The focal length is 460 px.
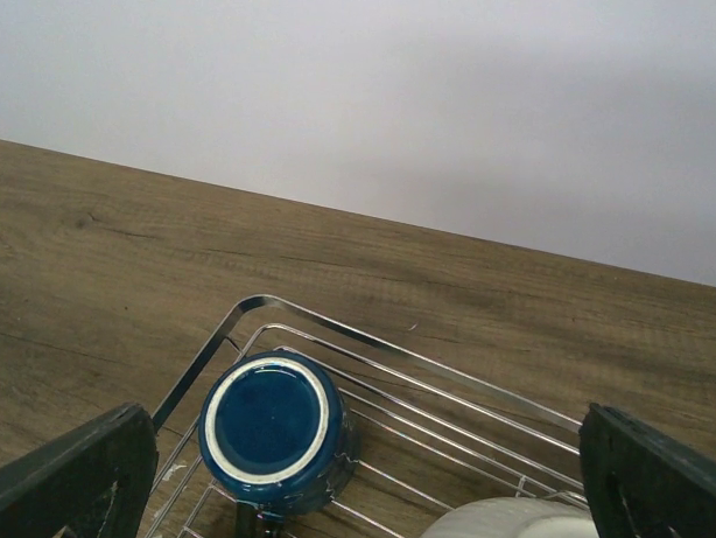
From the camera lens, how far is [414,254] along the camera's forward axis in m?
0.451

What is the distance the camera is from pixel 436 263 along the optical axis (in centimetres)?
44.4

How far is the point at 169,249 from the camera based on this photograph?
0.475 m

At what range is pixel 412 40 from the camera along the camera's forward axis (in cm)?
31.1

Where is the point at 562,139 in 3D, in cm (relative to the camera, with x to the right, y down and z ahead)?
(15.4, -9.7, 33.9)

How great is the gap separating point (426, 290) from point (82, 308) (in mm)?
332

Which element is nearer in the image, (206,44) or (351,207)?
(206,44)

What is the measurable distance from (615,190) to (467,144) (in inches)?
4.91

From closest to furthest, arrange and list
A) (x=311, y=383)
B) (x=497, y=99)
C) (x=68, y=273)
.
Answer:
(x=311, y=383), (x=497, y=99), (x=68, y=273)

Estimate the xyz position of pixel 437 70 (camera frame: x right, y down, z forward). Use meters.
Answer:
(0.057, -0.142, 0.324)

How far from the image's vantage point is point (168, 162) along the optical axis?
52.0 centimetres

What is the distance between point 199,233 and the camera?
48.4cm

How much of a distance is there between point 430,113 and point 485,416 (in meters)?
0.243

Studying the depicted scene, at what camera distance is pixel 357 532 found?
319 mm

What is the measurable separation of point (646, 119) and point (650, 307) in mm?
179

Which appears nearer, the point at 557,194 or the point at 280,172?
the point at 557,194

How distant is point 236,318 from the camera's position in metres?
0.301

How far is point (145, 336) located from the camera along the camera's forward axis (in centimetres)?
41.8

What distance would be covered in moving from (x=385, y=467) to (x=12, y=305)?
0.393 metres

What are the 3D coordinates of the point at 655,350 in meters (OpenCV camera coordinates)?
(0.252, 0.069, 0.380)

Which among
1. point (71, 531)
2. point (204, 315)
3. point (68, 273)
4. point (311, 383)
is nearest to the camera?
point (71, 531)

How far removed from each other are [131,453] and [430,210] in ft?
1.291

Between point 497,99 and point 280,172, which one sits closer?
point 497,99
